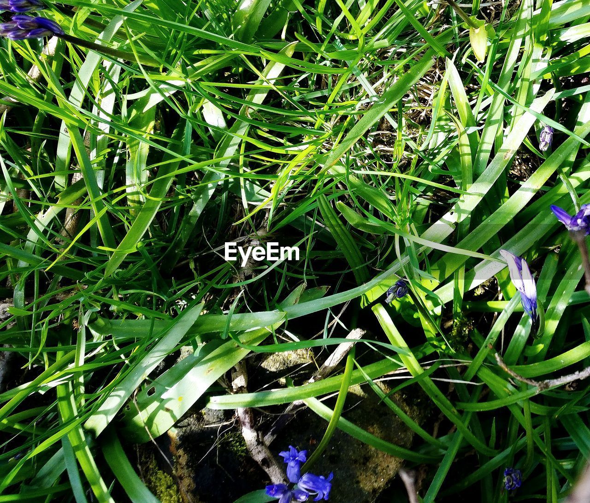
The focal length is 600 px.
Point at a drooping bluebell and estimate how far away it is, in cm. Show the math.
Position in the image: (523, 285)
Edges: (509, 251), (538, 330)
Size in the image = √((538 - 509)² + (330 - 251)²) = 84 px
Real size ≈ 4.6 cm
Distance from the camera = focal length · real size / size in the image = 600 · 4.6 / 84 = 32.9 cm
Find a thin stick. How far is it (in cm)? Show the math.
Position in the image: (253, 433)
Edges: (235, 366), (273, 483)
Size in the image = √((273 - 235)² + (483 - 366)²) = 123 px
Real size ≈ 7.2 cm
Distance from the camera = focal length · real size / size in the image = 600 · 7.2 / 123 = 35.1 cm
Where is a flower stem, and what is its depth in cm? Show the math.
Position in the image: (109, 50)
Edges: (55, 36), (159, 65)
Size in the image = √((159 - 55)² + (65 - 36)²) = 108 px
Real size ≈ 5.7 cm
Distance from the camera = focal length · real size / size in the image = 600 · 5.7 / 108 = 31.7 cm
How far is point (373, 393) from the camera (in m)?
0.372
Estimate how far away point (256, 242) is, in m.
0.385
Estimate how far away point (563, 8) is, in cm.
34.9
